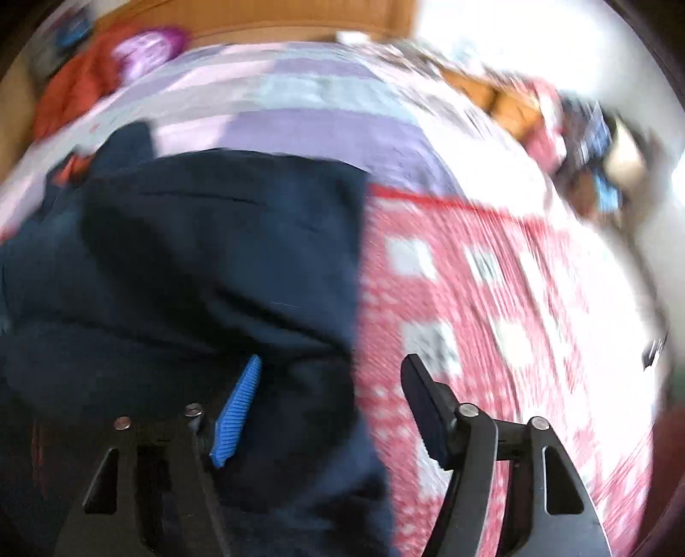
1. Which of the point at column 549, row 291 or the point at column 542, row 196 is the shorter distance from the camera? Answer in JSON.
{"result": "point at column 549, row 291"}
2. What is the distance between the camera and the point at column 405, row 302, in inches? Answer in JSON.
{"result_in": 7.3}
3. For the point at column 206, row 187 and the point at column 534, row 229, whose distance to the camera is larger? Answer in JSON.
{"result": "point at column 534, row 229"}
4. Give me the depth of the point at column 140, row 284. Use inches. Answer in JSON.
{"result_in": 4.5}
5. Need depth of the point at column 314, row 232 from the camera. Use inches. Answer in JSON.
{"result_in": 5.6}
